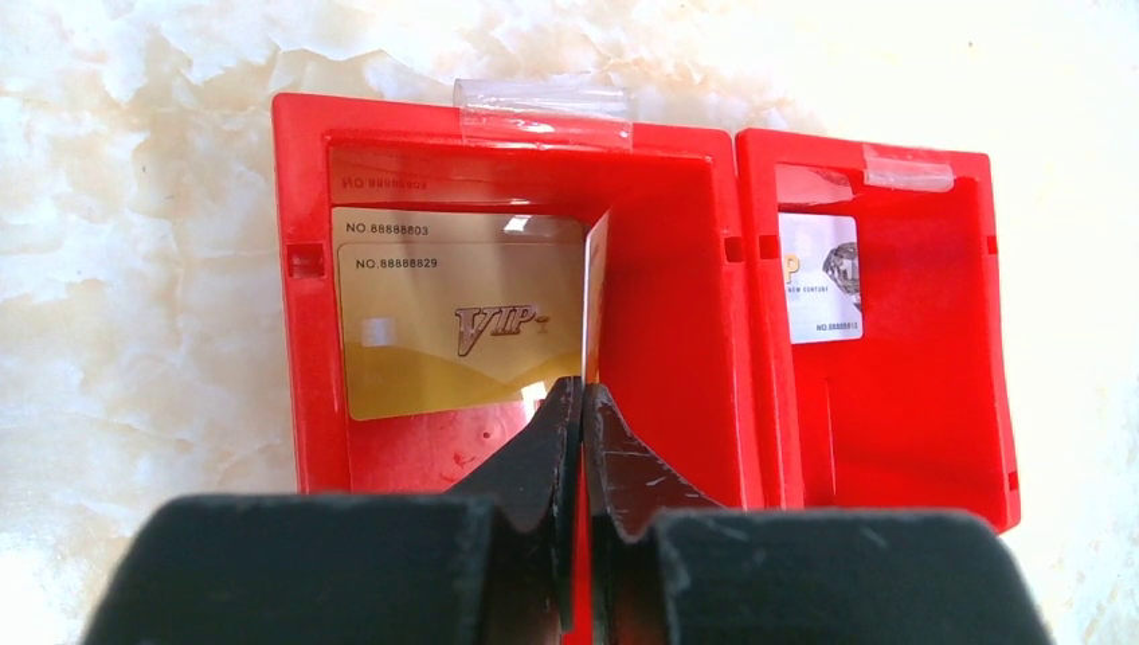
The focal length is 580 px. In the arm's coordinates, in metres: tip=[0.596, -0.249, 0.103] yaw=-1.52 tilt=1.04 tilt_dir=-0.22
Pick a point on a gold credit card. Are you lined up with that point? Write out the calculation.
Gold credit card: at (461, 301)
Spot straight below the gripper: (514, 396)
Offset right in the image ≈ -0.019 m
Offset up in the image ≈ 0.031 m
Image right, in the arm's axes = (cos(yaw), sin(yaw)) = (cos(-1.52), sin(-1.52)) = (0.051, -0.999)
Image up, in the arm's axes = (-sin(yaw), cos(yaw)) = (0.999, 0.051)
Move = offset right × image right + offset up × image up = -0.019 × (0.051, -0.999) + 0.031 × (0.999, 0.051) = (0.030, 0.021) m
Target = tip + move = (0.596, -0.249) + (0.030, 0.021) = (0.626, -0.228) m
Length of the move = √(0.030² + 0.021²) = 0.037 m
Lined up (within 0.02 m)? 0.037 ≥ 0.02, so no
